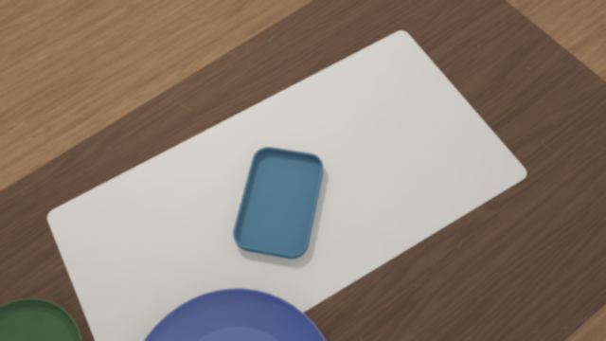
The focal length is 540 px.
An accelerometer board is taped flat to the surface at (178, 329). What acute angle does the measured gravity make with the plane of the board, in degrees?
58
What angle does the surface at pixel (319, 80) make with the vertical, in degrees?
90
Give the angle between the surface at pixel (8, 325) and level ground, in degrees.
0
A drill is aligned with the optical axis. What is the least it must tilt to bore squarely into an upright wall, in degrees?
65
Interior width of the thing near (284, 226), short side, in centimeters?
8
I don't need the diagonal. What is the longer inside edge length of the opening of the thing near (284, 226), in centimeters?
13
